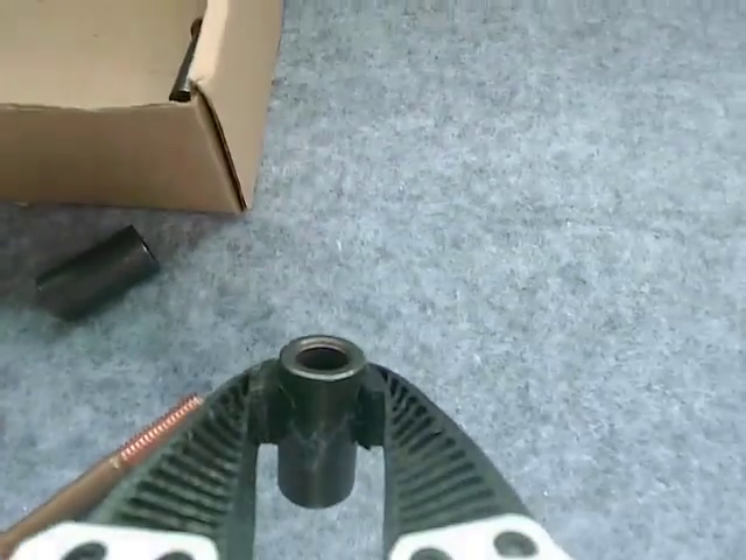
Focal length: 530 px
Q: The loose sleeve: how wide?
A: Probably around 1.8 cm.
